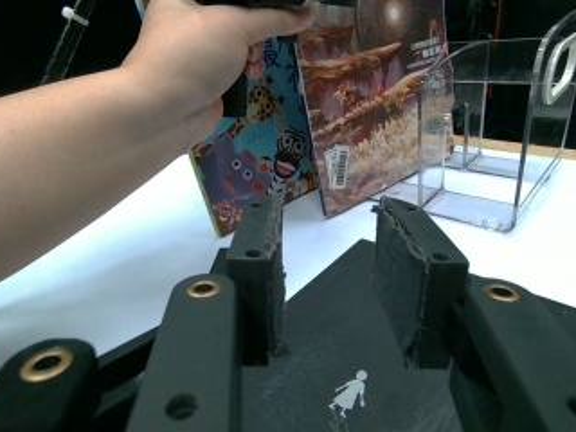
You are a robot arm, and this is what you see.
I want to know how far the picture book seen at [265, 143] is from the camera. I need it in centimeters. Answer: 38.2 centimetres
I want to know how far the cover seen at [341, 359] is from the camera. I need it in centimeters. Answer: 18.5 centimetres
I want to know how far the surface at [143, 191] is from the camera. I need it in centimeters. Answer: 50.6 centimetres
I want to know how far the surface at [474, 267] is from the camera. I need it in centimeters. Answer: 27.9 centimetres
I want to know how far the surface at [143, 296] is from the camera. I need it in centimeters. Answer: 31.5 centimetres
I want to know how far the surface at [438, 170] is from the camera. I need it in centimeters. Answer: 36.0 centimetres
